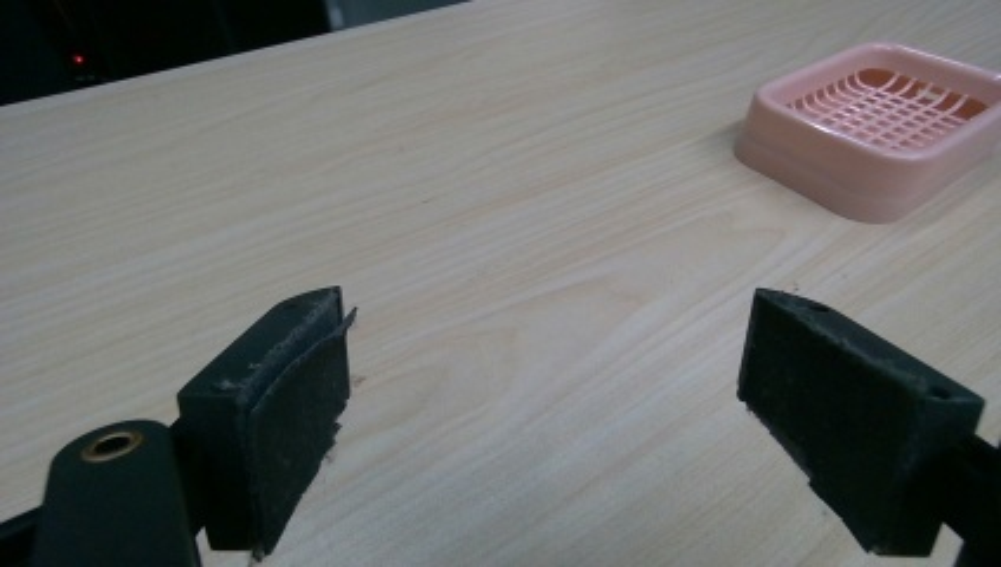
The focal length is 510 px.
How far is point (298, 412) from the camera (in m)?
0.07
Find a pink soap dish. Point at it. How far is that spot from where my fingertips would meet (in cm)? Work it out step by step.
Where the fingertips would meet: pixel (547, 313), depth ≈ 11.2 cm
Pink soap dish: pixel (869, 126), depth ≈ 26.0 cm
Ahead = object depth - fingertip depth = 26.0 - 11.2 = 14.8 cm
Right of the fingertips ≈ 18.0 cm
Down from the fingertips ≈ -8.7 cm
Straight-line distance = √(ahead² + right² + down²) = √(14.8² + 18.0² + (-8.7)²) = 24.9 cm
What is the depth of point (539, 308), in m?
0.20
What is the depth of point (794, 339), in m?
0.08
